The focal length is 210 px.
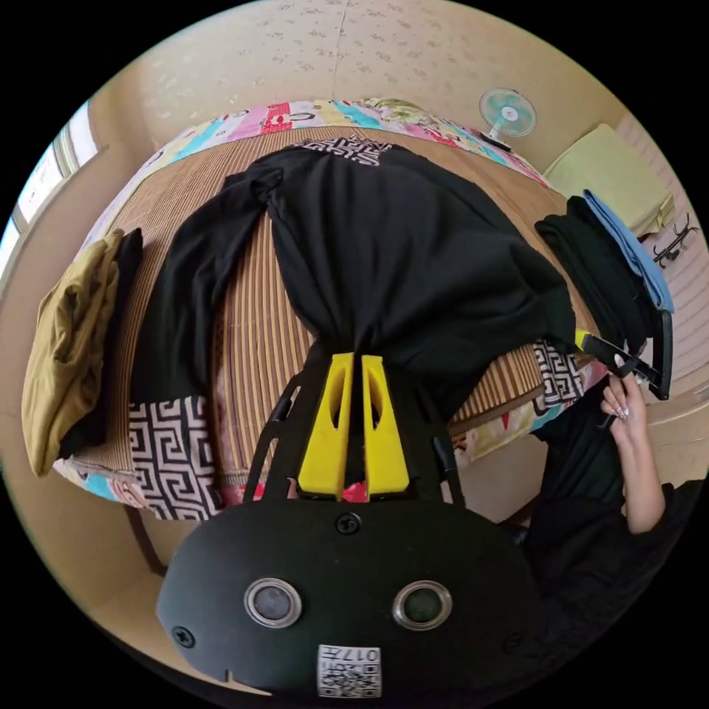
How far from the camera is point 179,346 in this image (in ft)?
0.560

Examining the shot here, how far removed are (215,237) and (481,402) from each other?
1.302 ft

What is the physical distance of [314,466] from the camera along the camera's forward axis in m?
0.066

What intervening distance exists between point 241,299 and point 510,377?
1.058ft

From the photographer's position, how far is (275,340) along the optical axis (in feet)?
0.640

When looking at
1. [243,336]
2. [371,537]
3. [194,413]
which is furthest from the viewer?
[243,336]

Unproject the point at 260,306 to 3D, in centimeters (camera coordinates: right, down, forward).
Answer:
(-10.4, -5.9, 20.5)

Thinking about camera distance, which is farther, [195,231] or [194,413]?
[195,231]

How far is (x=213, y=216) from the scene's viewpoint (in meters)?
0.222

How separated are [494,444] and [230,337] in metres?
0.316

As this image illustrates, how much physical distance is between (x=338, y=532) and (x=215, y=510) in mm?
185

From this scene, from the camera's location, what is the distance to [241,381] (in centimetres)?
18.1

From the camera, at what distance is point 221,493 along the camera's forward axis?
149 mm

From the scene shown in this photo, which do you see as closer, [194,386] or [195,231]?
[194,386]

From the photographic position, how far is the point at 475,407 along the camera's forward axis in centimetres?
19.2

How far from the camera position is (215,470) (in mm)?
152

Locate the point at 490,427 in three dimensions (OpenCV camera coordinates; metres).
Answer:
(0.144, 0.071, 0.193)

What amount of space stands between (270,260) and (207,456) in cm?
22.4

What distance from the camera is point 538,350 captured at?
0.217 metres

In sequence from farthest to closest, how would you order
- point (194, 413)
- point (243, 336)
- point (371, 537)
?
point (243, 336)
point (194, 413)
point (371, 537)

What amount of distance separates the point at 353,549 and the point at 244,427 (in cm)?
16.5

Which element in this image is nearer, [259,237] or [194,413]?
[194,413]

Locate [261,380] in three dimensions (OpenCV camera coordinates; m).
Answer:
(-0.090, 0.018, 0.183)
